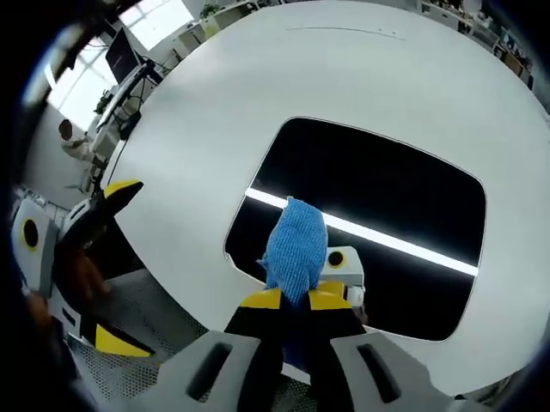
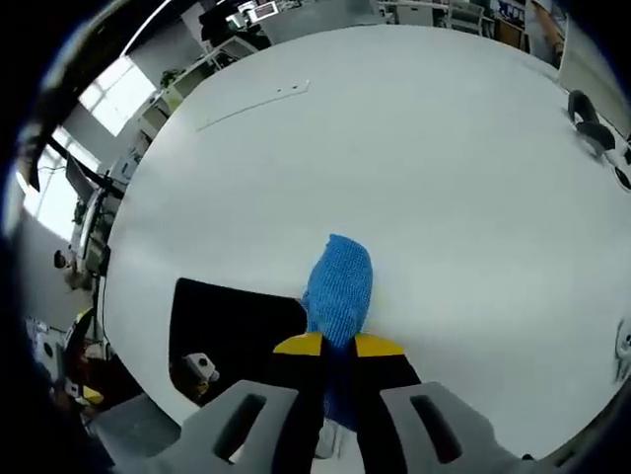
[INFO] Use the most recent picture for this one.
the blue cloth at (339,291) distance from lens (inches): 4.2
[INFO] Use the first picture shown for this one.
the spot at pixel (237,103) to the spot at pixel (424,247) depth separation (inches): 4.3
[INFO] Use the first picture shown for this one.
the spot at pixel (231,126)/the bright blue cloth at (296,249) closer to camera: bright blue cloth at (296,249)
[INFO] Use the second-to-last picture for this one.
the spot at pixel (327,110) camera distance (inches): 6.9
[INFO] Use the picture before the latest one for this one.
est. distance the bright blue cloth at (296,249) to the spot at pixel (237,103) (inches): 8.7
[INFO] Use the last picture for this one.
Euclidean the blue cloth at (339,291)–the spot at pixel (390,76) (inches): 14.2
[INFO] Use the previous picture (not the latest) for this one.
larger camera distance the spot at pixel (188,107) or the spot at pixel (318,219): spot at pixel (188,107)
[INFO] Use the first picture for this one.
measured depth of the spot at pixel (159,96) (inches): 14.2
